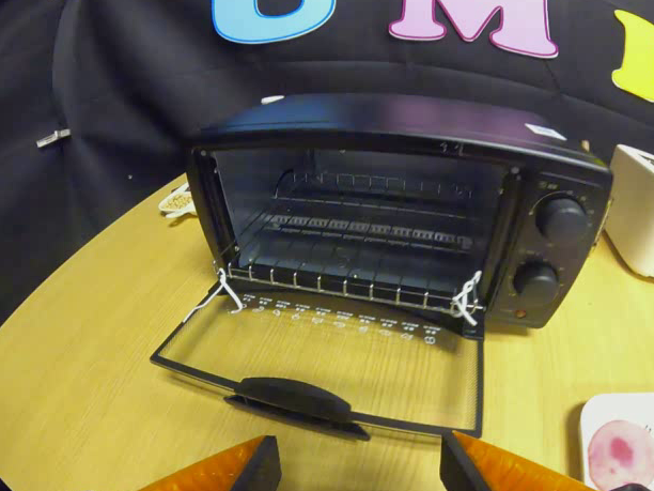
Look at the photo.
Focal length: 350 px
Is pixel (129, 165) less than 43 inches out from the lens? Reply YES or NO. YES
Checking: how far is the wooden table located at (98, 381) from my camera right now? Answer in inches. 11.4 inches
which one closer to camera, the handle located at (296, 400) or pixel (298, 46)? The handle located at (296, 400)
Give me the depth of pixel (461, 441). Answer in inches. 4.5 inches
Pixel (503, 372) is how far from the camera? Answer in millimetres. 257 millimetres
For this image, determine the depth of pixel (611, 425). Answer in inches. 7.1 inches
